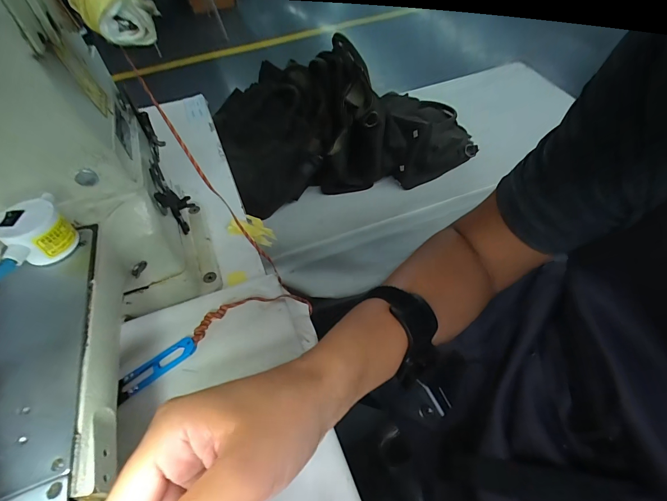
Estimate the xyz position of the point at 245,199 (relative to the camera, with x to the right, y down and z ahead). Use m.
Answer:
(-0.182, -0.105, 0.693)

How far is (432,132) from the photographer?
0.73 meters

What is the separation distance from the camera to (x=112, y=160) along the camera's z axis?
10.41 inches

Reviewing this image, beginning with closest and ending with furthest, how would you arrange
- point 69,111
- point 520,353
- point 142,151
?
1. point 69,111
2. point 142,151
3. point 520,353

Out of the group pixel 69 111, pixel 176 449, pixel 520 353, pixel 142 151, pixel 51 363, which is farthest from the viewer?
pixel 520 353

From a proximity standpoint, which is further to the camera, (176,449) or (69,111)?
(69,111)

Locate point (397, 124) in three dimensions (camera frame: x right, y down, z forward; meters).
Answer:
(0.126, -0.249, 0.667)

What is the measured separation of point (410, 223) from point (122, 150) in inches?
23.76

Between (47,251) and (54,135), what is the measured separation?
8.2 cm

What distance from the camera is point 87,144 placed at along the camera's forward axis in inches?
9.72

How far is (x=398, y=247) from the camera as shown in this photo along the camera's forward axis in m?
0.81

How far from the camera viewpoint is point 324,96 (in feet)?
2.17

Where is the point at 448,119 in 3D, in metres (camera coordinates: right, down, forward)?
(0.286, -0.325, 0.840)

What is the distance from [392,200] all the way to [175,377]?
591 millimetres

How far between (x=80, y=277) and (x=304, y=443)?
0.19 metres

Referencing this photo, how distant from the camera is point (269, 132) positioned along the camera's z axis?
2.298 feet

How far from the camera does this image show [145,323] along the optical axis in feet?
1.17

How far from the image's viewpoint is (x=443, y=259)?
1.079ft

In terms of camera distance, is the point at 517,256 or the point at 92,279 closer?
the point at 92,279

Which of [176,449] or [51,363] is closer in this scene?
[176,449]

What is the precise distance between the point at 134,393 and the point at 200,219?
0.760 ft

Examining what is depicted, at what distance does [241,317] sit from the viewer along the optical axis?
0.35m

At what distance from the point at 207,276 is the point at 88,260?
0.555ft
